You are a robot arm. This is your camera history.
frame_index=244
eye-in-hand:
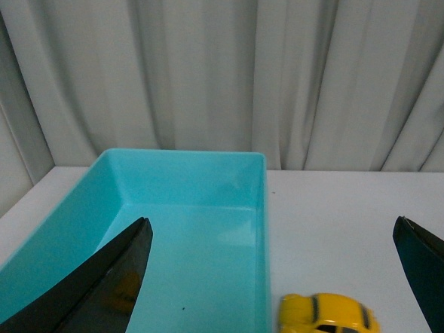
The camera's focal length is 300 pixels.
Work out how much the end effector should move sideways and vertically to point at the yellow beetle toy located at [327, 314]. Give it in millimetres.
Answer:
76 mm to the right, then 215 mm down.
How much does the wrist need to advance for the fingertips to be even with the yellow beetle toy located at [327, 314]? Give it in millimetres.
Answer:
Approximately 101 mm.
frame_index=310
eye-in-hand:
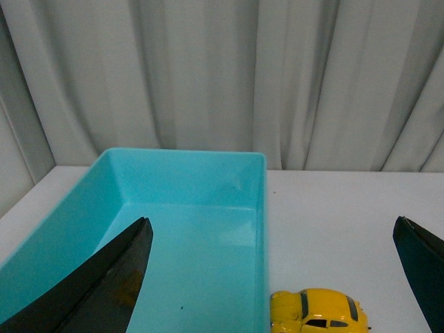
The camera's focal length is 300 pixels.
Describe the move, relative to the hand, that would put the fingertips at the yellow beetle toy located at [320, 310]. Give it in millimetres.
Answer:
71 mm to the right, then 216 mm down, then 106 mm forward.
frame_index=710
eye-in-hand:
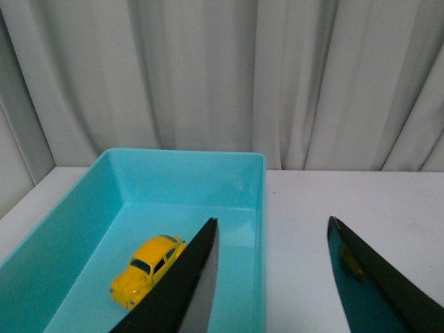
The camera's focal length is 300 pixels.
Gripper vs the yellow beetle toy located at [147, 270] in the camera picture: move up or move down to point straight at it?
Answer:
Down.
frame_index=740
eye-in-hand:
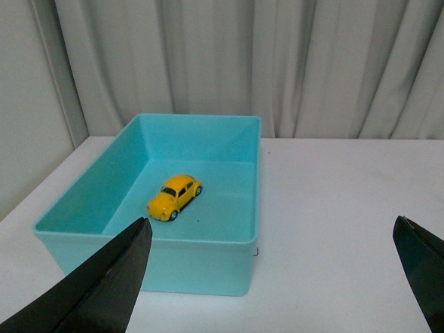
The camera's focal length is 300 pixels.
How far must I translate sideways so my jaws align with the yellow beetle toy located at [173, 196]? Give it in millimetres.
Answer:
109 mm to the left.
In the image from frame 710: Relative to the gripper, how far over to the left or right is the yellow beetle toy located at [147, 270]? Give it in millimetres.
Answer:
116 mm to the left.
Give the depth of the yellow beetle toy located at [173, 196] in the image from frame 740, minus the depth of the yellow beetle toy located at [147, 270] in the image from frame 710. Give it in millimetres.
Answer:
109 mm.
